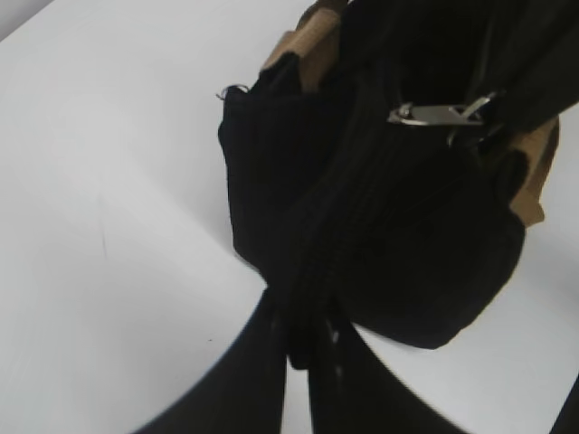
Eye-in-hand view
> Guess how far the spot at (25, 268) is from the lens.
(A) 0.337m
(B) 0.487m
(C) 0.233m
(A)
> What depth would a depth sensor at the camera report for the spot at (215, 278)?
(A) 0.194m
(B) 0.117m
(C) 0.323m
(C)
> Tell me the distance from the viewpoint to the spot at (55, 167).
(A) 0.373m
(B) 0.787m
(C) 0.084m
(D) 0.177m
(A)
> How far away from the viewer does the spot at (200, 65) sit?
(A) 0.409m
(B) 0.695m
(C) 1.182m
(A)
